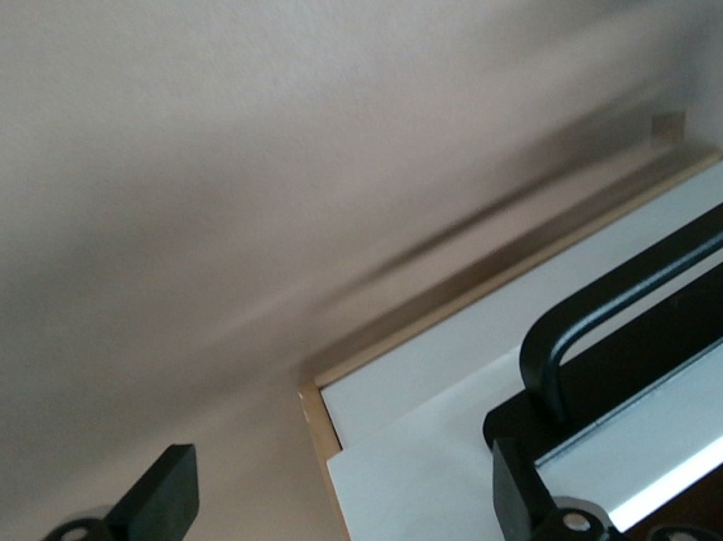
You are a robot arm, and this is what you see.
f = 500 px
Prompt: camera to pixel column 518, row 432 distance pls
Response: 7.3 in

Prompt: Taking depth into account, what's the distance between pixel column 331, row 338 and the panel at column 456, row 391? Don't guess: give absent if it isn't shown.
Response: 3.8 in

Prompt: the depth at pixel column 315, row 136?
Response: 10.7 in

